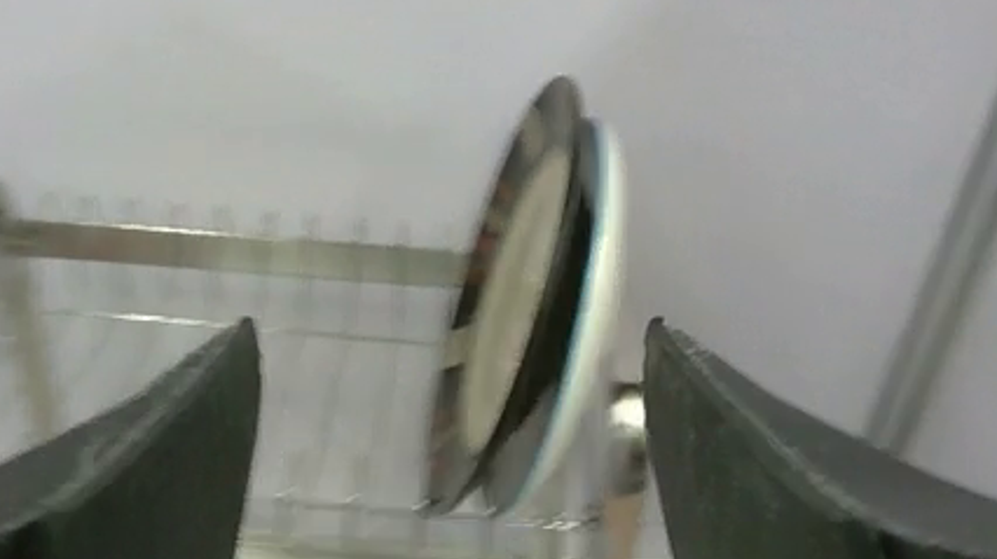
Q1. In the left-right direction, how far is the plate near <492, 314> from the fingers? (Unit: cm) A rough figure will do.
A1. right 2 centimeters

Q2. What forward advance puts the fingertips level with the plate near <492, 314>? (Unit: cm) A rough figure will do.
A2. about 20 centimeters

